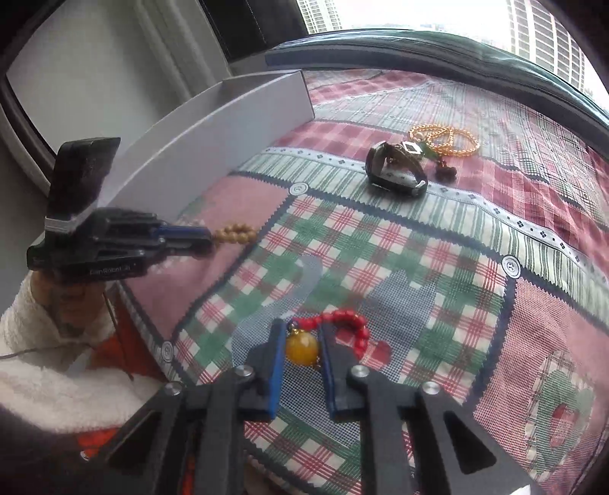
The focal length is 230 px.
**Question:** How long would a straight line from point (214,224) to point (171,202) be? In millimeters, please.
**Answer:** 93mm

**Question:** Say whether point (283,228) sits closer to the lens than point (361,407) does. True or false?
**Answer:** false

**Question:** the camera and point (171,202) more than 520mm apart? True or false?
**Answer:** false

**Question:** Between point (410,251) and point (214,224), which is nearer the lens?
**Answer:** point (410,251)

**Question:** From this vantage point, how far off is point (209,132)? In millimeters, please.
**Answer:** 271mm

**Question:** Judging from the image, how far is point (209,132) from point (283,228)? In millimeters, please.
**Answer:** 183mm

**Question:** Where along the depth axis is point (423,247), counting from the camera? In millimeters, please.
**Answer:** 186mm

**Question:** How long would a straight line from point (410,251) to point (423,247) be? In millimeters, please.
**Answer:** 13mm

